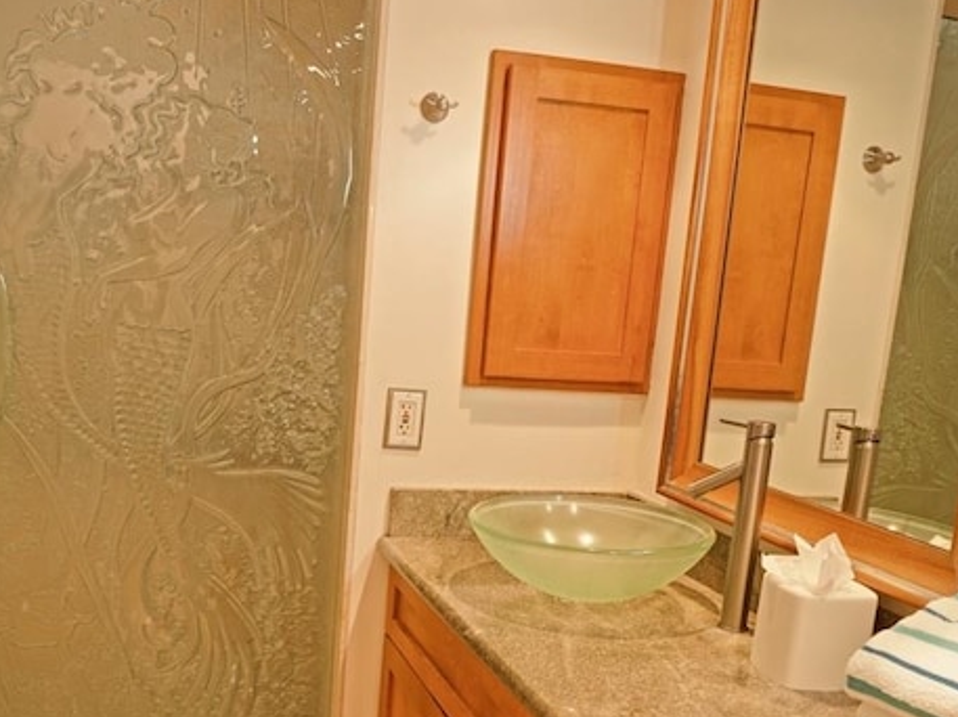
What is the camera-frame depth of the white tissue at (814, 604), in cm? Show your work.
Edges: (830, 535), (830, 693)
True span parallel to the image plane ≈ 22.3 cm
Apparent span = 693 - 535 = 158 px
Focal length ≈ 1070 px
Depth = focal length × true span / apparent span = 1070 × 22.3 / 158 = 151.0 cm
